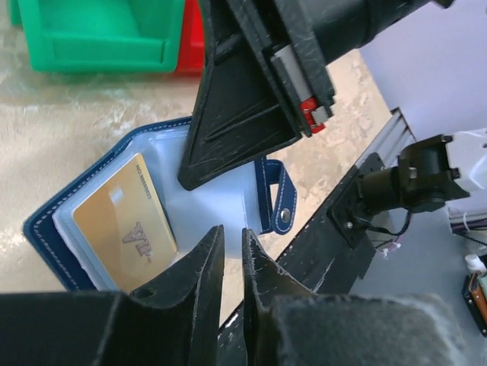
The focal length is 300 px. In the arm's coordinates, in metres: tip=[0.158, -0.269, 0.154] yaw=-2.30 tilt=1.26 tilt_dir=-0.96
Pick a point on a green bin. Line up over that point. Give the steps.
Green bin: pixel (71, 34)
Spot straight below the gripper: (174, 249)
Error right in the image: about -0.088 m
Error up in the image: about 0.155 m
Image right, in the arm's axes = (cos(yaw), sin(yaw)) = (cos(-2.30), sin(-2.30)) = (-0.666, -0.746)
Image up, in the arm's axes = (-sin(yaw), cos(yaw)) = (0.746, -0.666)
Move = error right * image right + error up * image up = -0.088 * (-0.666, -0.746) + 0.155 * (0.746, -0.666) = (0.174, -0.038) m
Target = tip + move = (0.158, -0.269) + (0.174, -0.038) = (0.332, -0.307) m
Distance to move = sqrt(0.174^2 + (-0.038)^2) = 0.178 m
Lined up already (within 0.02 m)? 0.178 >= 0.02, so no
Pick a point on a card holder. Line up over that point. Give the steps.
Card holder: pixel (193, 211)
Spot straight below the gripper: (174, 249)
Error right in the image: about 0.002 m
Error up in the image: about 0.023 m
Image right, in the arm's axes = (cos(yaw), sin(yaw)) = (cos(-2.30), sin(-2.30)) = (-0.666, -0.746)
Image up, in the arm's axes = (-sin(yaw), cos(yaw)) = (0.746, -0.666)
Move = error right * image right + error up * image up = 0.002 * (-0.666, -0.746) + 0.023 * (0.746, -0.666) = (0.016, -0.017) m
Target = tip + move = (0.158, -0.269) + (0.016, -0.017) = (0.174, -0.286) m
Distance to move = sqrt(0.016^2 + (-0.017)^2) = 0.023 m
Lined up already (within 0.02 m)? 0.023 >= 0.02, so no
